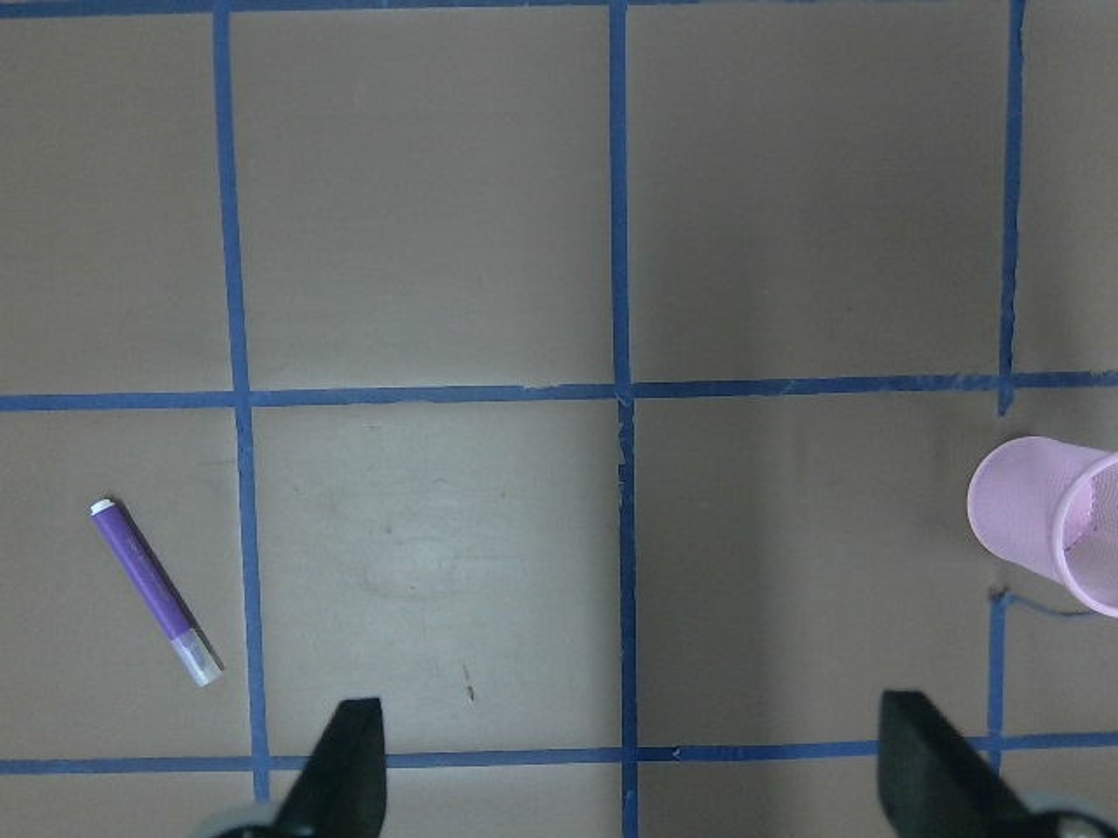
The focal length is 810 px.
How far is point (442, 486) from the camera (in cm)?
51.5
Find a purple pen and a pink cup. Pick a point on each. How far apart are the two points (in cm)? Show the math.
Purple pen: pixel (110, 519), depth ≈ 50.8 cm
Pink cup: pixel (1042, 498), depth ≈ 43.8 cm
Gap in the image plane ≈ 54.4 cm
Depth gap = 50.8 − 43.8 = 7.0 cm
Straight-line distance = √(gap in the image plane² + depth gap²) = √(54.4² + 7.0²) = 54.8 cm
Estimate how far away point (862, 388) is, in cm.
51.1
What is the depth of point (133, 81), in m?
0.491
